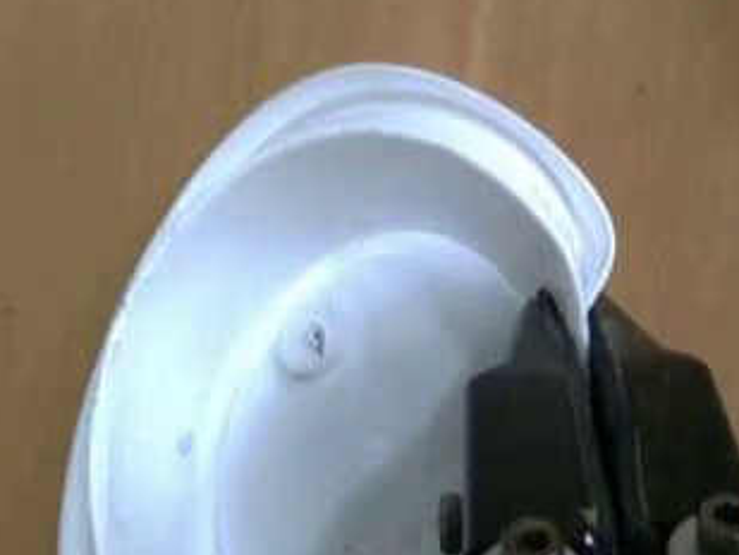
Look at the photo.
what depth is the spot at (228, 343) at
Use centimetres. 13.9 cm.
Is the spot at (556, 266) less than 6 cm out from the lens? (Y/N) N.
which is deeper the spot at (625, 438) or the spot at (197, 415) The spot at (197, 415).
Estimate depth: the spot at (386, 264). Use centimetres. 13.8 cm.
